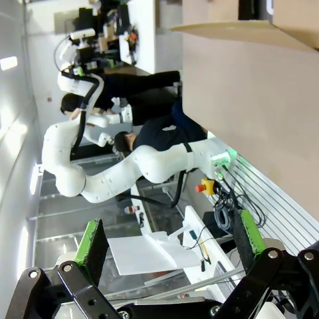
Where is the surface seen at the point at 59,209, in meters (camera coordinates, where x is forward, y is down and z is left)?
(3.904, 0.865, 1.740)

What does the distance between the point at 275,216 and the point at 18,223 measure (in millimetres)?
3102

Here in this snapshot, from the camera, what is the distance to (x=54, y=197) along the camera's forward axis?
13.376ft

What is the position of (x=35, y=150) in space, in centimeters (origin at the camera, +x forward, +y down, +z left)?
(446.2, -19.3, 250.6)

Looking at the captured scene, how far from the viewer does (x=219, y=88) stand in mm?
763

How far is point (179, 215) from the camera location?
3852mm

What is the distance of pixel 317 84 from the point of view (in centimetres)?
39.9

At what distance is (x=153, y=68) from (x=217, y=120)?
0.936 meters

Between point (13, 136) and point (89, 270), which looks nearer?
point (89, 270)

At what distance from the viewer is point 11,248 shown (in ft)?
7.522

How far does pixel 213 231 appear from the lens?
1.246 metres

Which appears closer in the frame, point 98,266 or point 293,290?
point 293,290

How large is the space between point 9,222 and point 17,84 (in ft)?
8.964

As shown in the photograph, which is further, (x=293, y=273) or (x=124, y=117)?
(x=124, y=117)

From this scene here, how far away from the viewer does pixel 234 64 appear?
0.658 m

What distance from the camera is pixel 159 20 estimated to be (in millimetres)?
1562

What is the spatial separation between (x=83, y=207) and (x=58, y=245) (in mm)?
847
